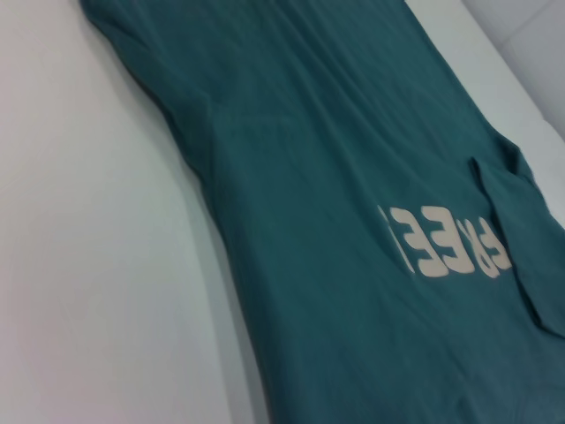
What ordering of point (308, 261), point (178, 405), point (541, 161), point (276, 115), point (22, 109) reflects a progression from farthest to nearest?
point (541, 161) → point (276, 115) → point (308, 261) → point (22, 109) → point (178, 405)

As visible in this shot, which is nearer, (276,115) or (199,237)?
(199,237)

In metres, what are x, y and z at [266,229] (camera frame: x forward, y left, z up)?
(0.261, 0.005, -0.007)

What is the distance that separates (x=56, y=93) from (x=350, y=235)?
172 millimetres

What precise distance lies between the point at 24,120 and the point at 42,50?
0.158 feet

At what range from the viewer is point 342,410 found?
8.85 inches

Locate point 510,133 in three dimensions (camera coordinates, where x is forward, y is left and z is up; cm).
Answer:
(70.4, -30.4, 10.6)

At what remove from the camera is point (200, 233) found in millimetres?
244

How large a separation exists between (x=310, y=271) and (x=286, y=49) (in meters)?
0.214

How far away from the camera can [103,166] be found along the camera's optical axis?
0.757 feet

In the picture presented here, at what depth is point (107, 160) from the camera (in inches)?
9.21

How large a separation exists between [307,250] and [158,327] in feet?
0.324

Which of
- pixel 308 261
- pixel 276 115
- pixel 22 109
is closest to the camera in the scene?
pixel 22 109

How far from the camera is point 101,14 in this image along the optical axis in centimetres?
28.5

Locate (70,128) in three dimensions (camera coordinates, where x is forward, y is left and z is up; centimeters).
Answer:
(23.1, 8.8, 3.7)

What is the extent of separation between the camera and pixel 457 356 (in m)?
0.312

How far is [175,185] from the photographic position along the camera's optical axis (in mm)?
252

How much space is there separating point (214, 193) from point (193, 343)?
7.8 cm

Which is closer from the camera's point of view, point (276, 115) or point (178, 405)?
point (178, 405)

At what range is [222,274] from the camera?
238 millimetres

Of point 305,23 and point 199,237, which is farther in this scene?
point 305,23

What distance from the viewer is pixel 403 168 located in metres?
0.411

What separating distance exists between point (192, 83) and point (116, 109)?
61mm
